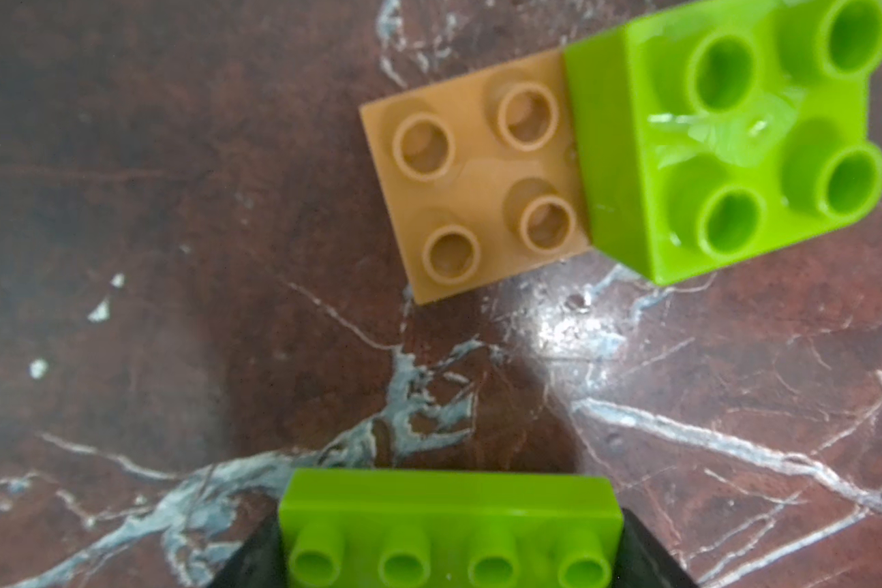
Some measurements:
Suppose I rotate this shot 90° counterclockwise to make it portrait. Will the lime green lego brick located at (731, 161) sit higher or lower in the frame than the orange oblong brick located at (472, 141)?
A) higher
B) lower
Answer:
A)
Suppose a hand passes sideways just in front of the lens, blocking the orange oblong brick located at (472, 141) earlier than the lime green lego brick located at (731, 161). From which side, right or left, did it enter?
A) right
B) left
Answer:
B)
